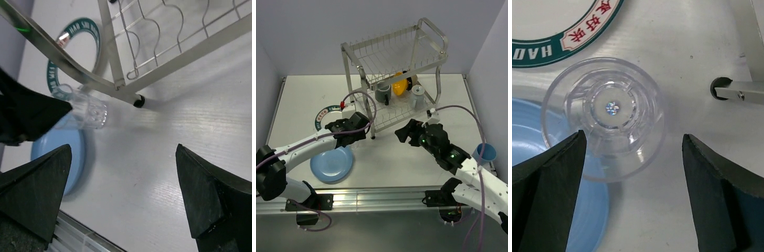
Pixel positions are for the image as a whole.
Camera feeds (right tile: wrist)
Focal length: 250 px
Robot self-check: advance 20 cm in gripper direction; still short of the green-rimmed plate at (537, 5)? no
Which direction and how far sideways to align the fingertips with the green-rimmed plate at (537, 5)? 9.6 cm to the left
